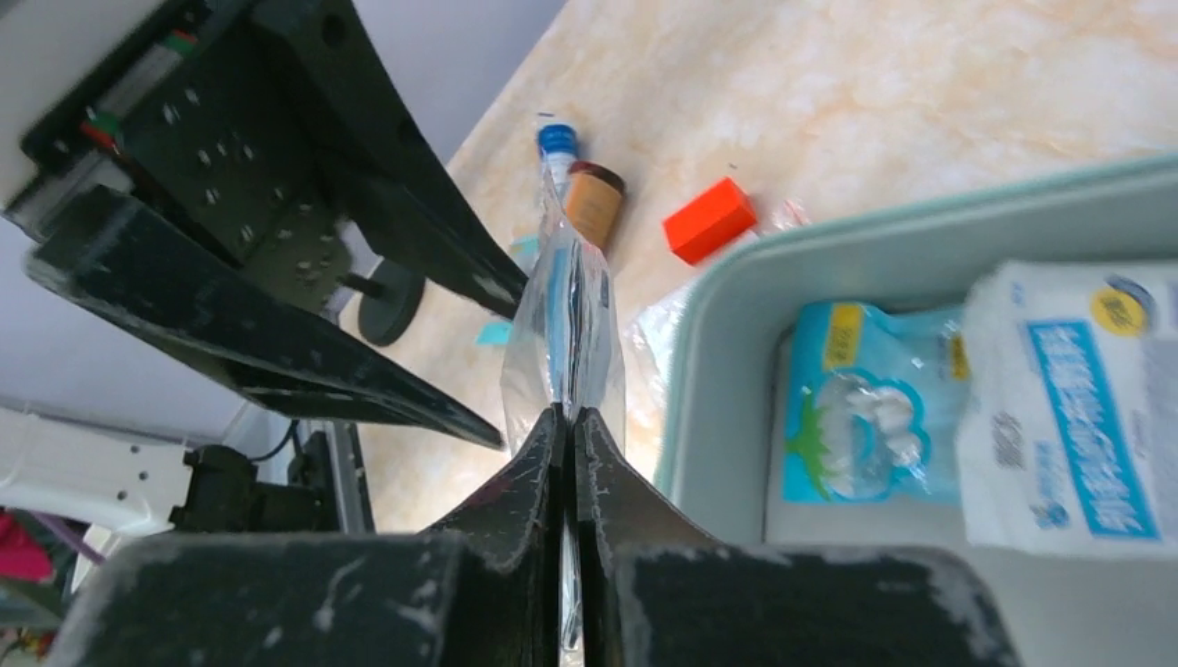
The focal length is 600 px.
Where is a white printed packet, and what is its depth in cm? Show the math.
Location: (1068, 325)
Endpoints: (1067, 264), (1067, 555)
Span in the image = 555 - 264 = 291 px
Physical span ≈ 9.7 cm
Depth = focal length × physical span / span in the image = 600 × 9.7 / 291 = 20.0 cm
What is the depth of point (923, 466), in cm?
23.9
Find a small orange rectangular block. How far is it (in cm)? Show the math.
Location: (717, 216)
Endpoints: (669, 248), (746, 197)
Span in the image = √((746 - 669)² + (248 - 197)²) = 92 px
Physical span ≈ 5.4 cm
Depth = focal length × physical span / span in the image = 600 × 5.4 / 92 = 35.2 cm
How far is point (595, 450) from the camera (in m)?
0.11
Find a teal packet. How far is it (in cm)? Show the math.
Location: (877, 395)
Endpoints: (871, 502), (881, 310)
Span in the image = √((881 - 871)² + (502 - 310)²) = 192 px
Physical span ≈ 8.2 cm
Depth = focal length × physical span / span in the image = 600 × 8.2 / 192 = 25.6 cm
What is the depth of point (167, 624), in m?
0.03
